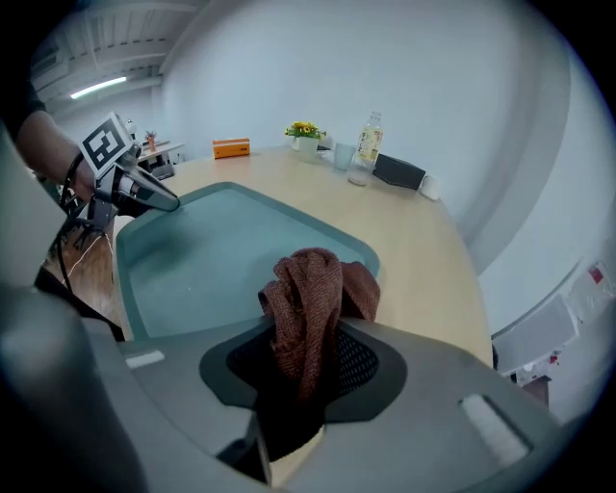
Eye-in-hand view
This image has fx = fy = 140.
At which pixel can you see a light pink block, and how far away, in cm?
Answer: Not visible
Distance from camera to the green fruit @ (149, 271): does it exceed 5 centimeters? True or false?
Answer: Not in frame
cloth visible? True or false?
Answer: True
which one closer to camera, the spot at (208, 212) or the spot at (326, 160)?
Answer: spot at (208, 212)
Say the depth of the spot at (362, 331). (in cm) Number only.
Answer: 7.1
